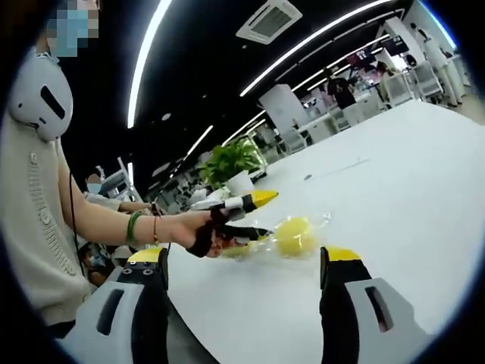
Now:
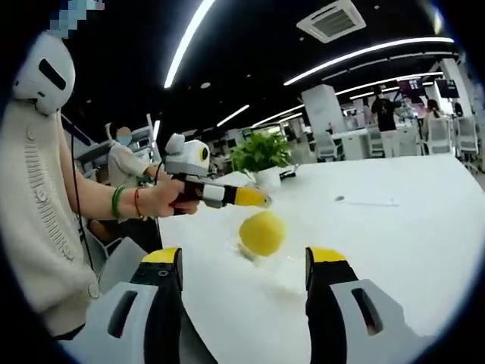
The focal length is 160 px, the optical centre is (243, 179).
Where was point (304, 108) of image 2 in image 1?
[266, 113]
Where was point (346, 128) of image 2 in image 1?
[310, 118]
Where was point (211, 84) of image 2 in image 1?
[171, 114]
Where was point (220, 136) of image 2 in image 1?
[193, 163]
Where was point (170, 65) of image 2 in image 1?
[128, 104]
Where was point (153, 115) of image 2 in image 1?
[124, 158]
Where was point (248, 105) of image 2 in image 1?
[211, 126]
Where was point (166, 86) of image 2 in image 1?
[129, 126]
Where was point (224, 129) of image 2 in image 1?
[196, 155]
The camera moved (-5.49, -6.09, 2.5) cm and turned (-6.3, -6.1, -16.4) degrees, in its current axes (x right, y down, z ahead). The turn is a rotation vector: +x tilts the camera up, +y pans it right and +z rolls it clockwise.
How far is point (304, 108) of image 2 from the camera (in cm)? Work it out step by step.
Match in image 1: (266, 113)
Lens distortion: too large to triangulate
Depth ≈ 495.5 cm
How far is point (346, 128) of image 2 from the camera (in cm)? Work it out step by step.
Match in image 1: (310, 118)
Lens distortion: too large to triangulate
Depth ≈ 446.4 cm
